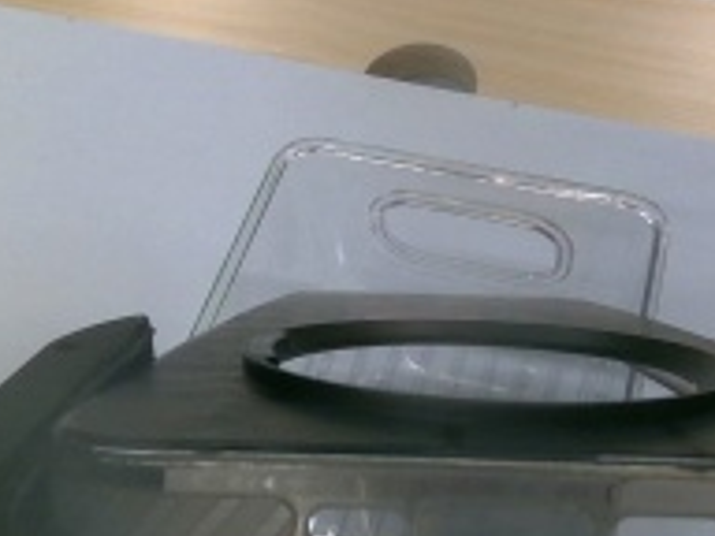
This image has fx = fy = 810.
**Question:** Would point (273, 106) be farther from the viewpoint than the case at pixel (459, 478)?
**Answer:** yes

